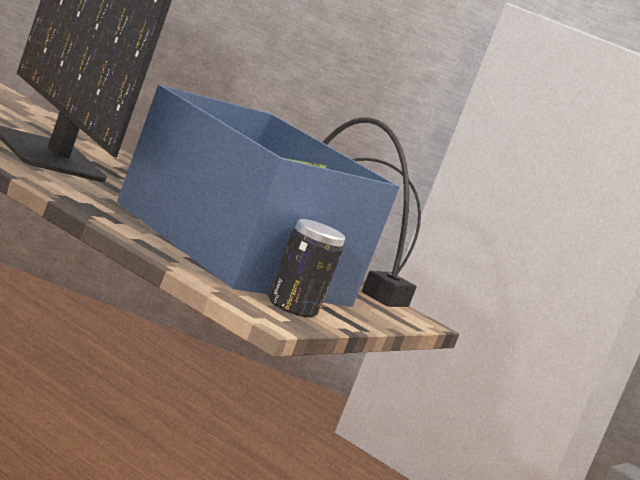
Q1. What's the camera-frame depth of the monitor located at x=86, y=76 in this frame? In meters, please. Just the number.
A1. 2.62

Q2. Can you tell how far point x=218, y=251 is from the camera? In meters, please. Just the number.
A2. 2.32

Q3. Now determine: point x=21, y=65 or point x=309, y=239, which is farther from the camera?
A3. point x=21, y=65

